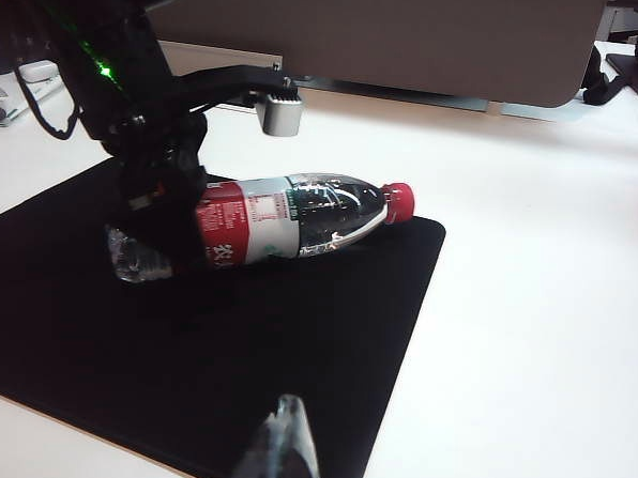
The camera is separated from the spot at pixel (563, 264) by 39 cm.
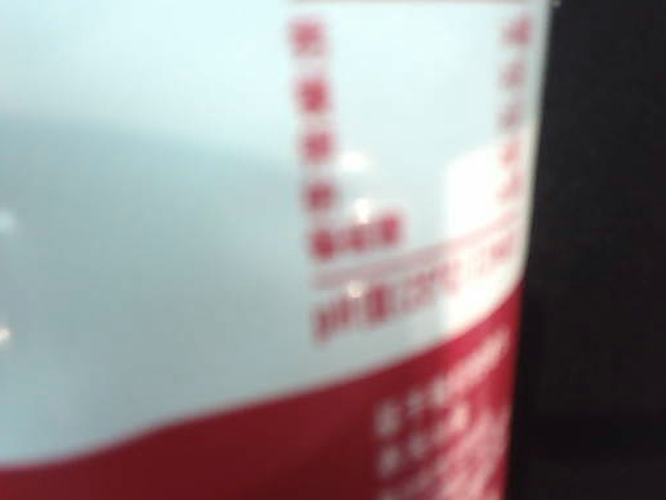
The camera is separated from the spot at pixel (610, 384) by 10 cm.
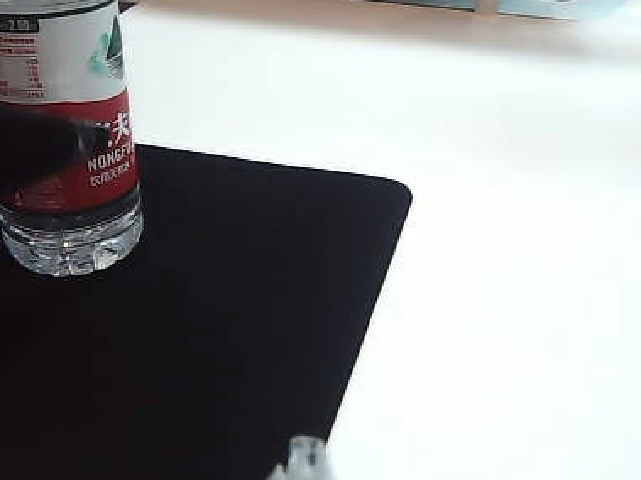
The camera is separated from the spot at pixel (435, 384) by 32 cm.
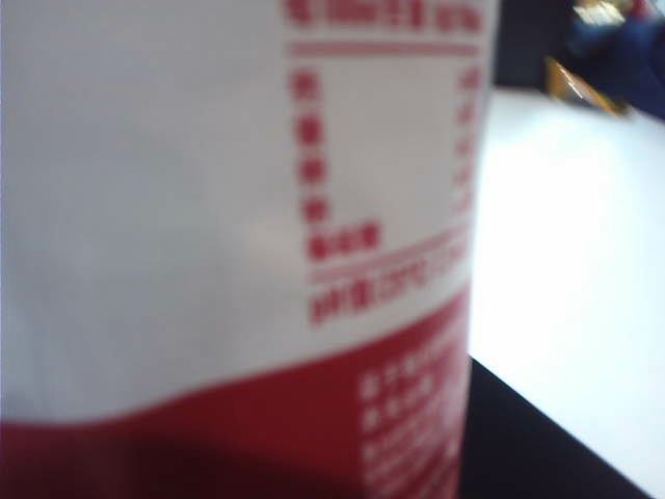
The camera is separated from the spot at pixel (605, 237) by 31 cm.
